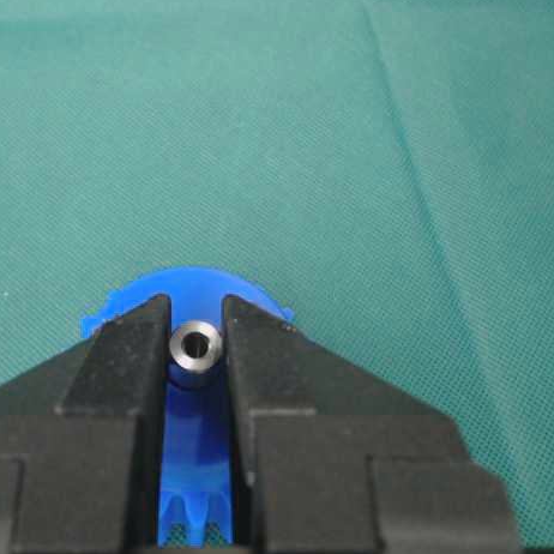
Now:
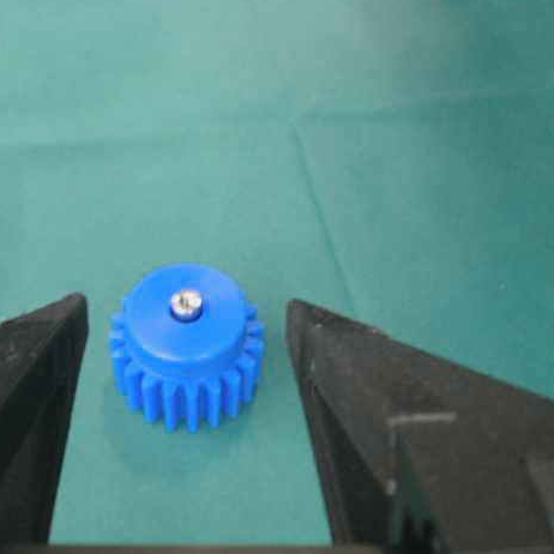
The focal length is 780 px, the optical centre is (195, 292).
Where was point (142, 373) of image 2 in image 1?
hidden
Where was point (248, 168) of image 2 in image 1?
[293, 73]
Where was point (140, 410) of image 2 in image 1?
hidden
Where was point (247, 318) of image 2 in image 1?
hidden
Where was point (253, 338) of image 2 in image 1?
hidden
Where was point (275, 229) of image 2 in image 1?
[335, 178]
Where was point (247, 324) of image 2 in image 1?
hidden
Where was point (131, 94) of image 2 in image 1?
out of view
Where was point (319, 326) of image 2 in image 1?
on the gripper
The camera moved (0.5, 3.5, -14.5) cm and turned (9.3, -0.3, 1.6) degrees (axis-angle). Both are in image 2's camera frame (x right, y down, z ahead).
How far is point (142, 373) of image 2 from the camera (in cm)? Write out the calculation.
Match in image 1: hidden, so can't triangulate
Depth ≈ 31.5 cm
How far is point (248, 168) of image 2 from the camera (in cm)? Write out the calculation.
Match in image 1: (293, 73)
Lens distortion: small
Without the rotation = (293, 73) rotated by (-9.3, 0.3, -1.6) degrees = (290, 202)
Parallax in x = 290 - 248 = 42 px
Pixels from centre = 290 - 195 = 95 px
Depth = (focal length · move right - pixels from centre · move ahead) / parallax = (780 · 0.5 - 95 · (-14.5)) / 42 = (390 - (-1377.5)) / 42 = 1767.5 / 42 = 42.1 cm
